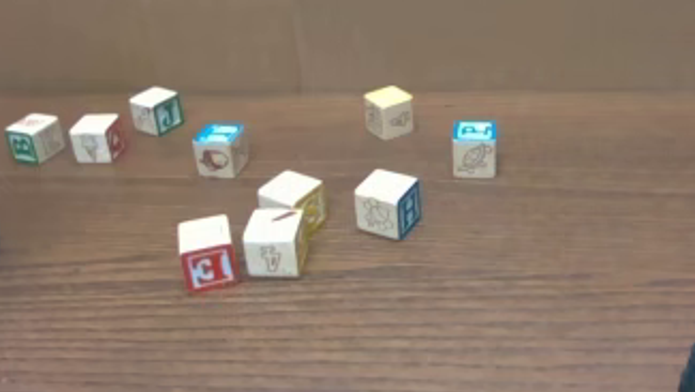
Operator: As the camera sees it, on which side, left or right, is the white cube at x=276, y=238 free to be touched without a sideways swipe also catching the pale wooden cube at x=390, y=189?
Robot: Left.
Operator: Which way would a fan aimed from the pale wooden cube at x=390, y=189 at the white cube at x=276, y=238 push the air, right or left as seen by the camera?
Robot: Left.
